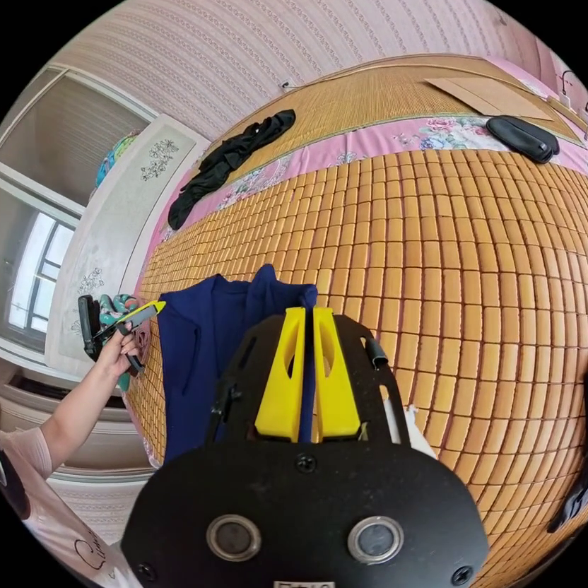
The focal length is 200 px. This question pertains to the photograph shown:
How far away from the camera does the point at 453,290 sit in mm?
172

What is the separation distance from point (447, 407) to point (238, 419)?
0.663ft

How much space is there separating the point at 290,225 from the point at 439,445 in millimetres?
387

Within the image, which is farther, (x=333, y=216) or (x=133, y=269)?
(x=133, y=269)

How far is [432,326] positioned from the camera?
6.89 inches

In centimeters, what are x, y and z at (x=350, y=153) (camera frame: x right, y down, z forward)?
(11.0, -28.8, 33.6)

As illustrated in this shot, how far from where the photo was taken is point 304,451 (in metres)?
0.04

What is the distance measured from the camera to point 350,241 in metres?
0.27

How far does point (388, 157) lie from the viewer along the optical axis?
0.913ft

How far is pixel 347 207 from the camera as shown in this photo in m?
0.29

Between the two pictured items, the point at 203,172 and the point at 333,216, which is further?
the point at 203,172

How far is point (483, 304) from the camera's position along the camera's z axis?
14.7cm

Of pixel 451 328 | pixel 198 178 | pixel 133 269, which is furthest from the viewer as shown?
pixel 133 269

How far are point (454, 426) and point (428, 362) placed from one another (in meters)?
0.07

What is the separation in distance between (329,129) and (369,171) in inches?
9.98

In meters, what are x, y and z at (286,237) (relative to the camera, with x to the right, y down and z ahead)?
(-0.014, -0.101, 0.344)

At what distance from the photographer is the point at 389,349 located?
19.4 centimetres

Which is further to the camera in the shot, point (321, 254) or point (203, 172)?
point (203, 172)

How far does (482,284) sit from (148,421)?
2.911 ft

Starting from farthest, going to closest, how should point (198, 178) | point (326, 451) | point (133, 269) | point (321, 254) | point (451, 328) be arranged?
point (133, 269)
point (198, 178)
point (321, 254)
point (451, 328)
point (326, 451)

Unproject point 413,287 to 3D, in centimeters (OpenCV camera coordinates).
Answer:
(13.5, -0.9, 20.0)

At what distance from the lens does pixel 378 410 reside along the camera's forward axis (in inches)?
2.24

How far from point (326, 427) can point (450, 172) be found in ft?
1.15
